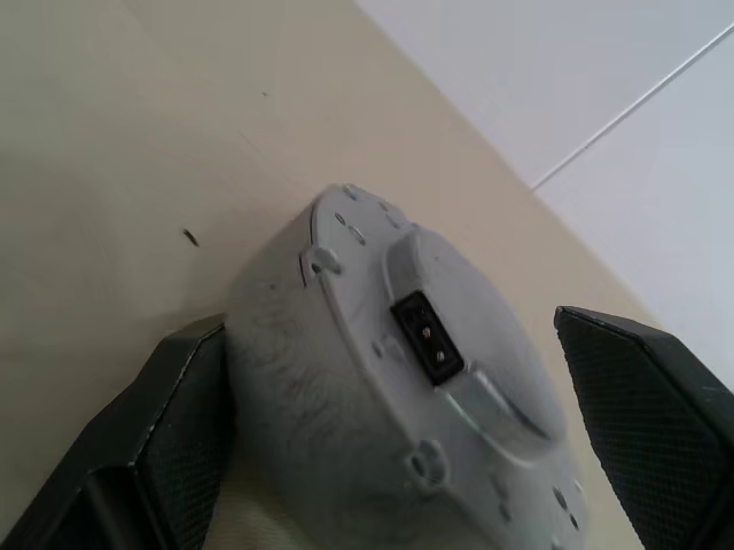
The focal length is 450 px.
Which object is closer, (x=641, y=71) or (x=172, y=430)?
(x=172, y=430)

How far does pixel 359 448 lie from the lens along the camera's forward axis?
0.065 m

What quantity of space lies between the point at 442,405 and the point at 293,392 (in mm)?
24

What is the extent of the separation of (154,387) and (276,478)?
2.6 centimetres

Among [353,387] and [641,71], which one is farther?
[641,71]

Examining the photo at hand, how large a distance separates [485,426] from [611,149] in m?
0.492

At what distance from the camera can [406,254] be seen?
0.298 ft

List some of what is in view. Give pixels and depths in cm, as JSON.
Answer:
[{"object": "closed motor housing", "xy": [391, 390], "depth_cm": 6.6}]

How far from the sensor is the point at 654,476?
0.228 ft

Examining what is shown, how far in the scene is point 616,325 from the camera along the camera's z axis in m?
0.083

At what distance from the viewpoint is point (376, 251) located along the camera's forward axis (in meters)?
0.095

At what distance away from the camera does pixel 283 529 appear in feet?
0.279

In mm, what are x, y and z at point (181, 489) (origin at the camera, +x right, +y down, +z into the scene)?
(-28, 32, 67)

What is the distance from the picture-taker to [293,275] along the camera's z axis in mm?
80

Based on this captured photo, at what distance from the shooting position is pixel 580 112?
1.494ft

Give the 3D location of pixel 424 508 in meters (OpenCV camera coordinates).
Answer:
(0.008, 0.032, 0.062)

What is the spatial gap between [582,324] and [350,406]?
55mm

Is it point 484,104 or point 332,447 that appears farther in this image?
point 484,104
